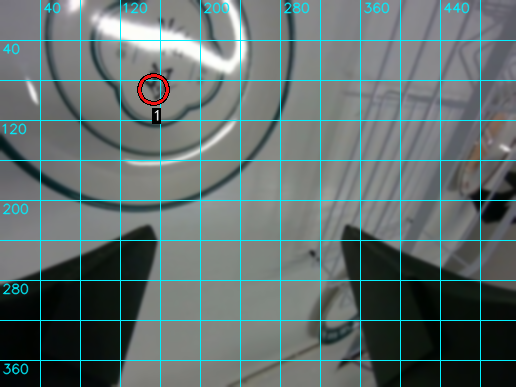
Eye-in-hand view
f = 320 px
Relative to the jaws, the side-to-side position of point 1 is 0.058 m to the left.
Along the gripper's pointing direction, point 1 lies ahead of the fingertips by 0.090 m.
